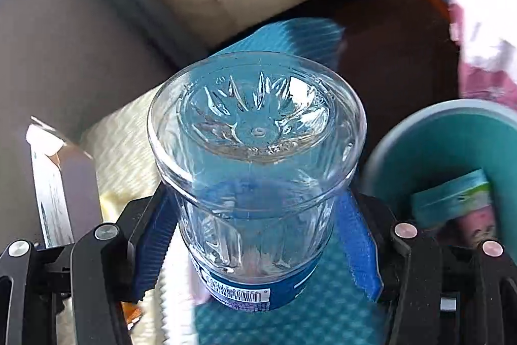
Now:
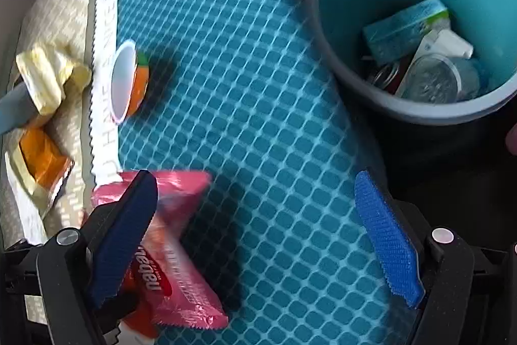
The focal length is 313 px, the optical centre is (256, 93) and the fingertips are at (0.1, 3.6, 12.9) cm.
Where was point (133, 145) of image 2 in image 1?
[209, 318]
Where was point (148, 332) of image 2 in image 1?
out of view
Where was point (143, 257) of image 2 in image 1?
out of view
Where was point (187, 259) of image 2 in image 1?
out of view
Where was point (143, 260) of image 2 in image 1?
out of view
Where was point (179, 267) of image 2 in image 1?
out of view
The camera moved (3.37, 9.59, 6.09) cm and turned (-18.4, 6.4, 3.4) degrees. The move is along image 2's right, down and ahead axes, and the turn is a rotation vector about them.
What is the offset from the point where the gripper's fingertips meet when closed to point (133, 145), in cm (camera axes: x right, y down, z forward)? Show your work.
Same point in image 1: (209, 318)
Lens distortion: large, but it mostly cancels out here
Without the rotation = (209, 318) rotated by (18.4, -6.4, -3.4) degrees = (191, 196)
Disparity in x = 191 − 133 = 58 px
Pixels from centre = 191 − 256 = -65 px
Depth = (focal length × move right − pixels from centre × move ahead) / disparity = (313 × 3.37 − (-65) × 6.09) / 58 = (1054.81 − (-395.85)) / 58 = 1450.66 / 58 = 25.0 cm
Right of the camera ≈ -10.5 cm
Down from the camera ≈ 4.4 cm
Offset = (right, down, depth) − fingertips = (-10.5, 4.4, 25.0) − (0.1, 3.6, 12.9) = (-10.6, 0.8, 12.1) cm
Between the fingers? no
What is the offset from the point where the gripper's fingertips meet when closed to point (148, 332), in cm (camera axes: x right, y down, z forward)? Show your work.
Same point in image 1: out of view, so can't triangulate
Depth ≈ 17.0 cm
Right of the camera ≈ -7.9 cm
Down from the camera ≈ 17.5 cm
Offset = (right, down, depth) − fingertips = (-7.9, 17.5, 17.0) − (0.1, 3.6, 12.9) = (-8.0, 13.9, 4.1) cm
Between the fingers? no
